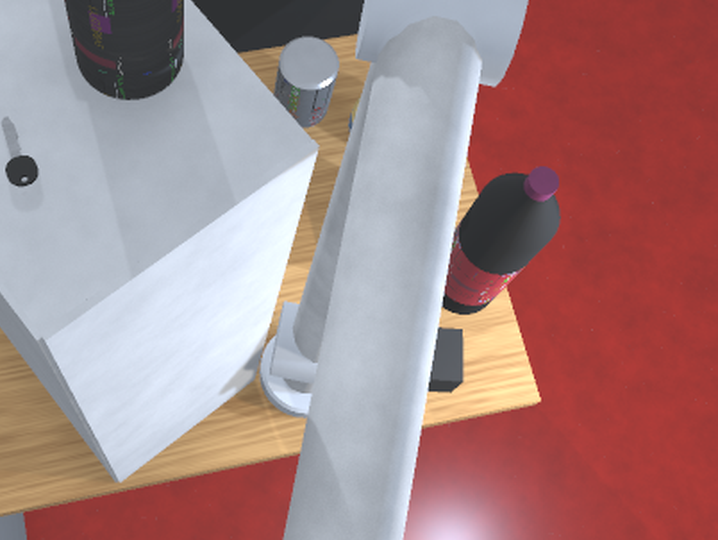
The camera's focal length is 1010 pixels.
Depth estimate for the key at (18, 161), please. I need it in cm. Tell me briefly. That's 57.6 cm.
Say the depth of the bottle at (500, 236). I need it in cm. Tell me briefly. Maybe 105.4 cm.
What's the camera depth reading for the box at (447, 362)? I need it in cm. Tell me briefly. Around 118.9 cm.
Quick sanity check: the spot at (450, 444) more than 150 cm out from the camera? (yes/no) Yes
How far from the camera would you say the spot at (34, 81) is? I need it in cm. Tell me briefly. It's roughly 59.7 cm from the lens.
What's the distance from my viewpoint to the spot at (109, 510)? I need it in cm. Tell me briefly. Depth: 196.9 cm.
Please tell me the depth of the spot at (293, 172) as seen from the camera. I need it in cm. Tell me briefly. 61.9 cm, roughly.
